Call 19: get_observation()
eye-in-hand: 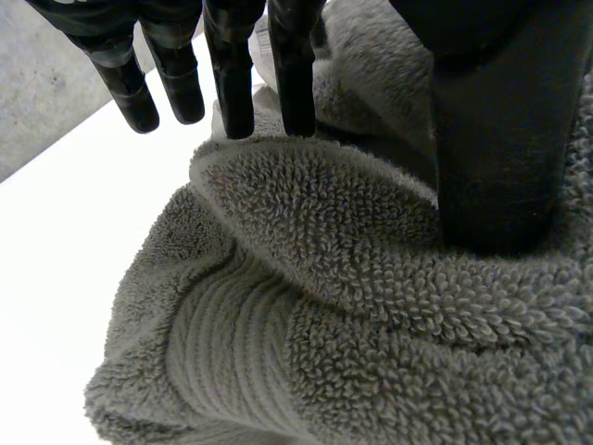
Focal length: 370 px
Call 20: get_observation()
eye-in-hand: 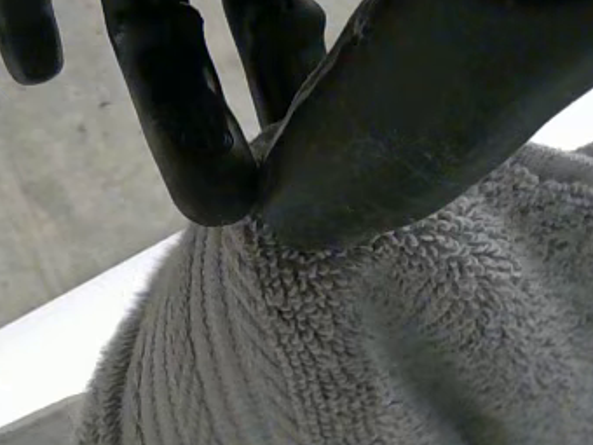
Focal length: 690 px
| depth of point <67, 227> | 0.721 meters |
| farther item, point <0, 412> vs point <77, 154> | point <77, 154> |
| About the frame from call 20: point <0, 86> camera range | 0.679 meters |
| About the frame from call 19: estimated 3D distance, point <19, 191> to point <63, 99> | 0.241 meters |
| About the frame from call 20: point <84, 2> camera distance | 0.740 meters |
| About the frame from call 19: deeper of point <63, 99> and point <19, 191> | point <63, 99> |
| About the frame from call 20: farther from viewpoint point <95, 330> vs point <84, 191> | point <84, 191> |
